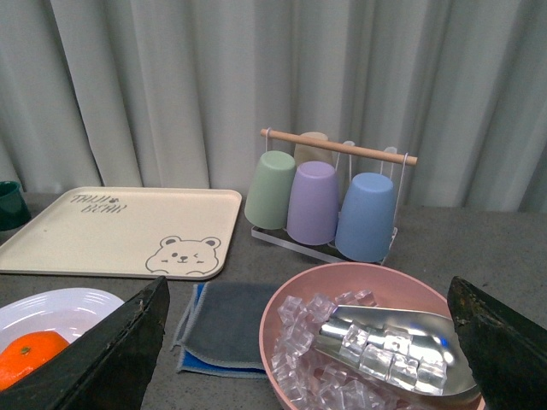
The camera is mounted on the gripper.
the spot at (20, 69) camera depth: 59.7cm
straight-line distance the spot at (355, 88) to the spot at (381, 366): 49.6cm
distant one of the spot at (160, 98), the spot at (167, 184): The spot at (167, 184)
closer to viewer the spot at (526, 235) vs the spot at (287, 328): The spot at (287, 328)
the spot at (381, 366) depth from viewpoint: 29.9cm
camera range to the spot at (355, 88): 63.1cm
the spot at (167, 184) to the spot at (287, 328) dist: 49.3cm
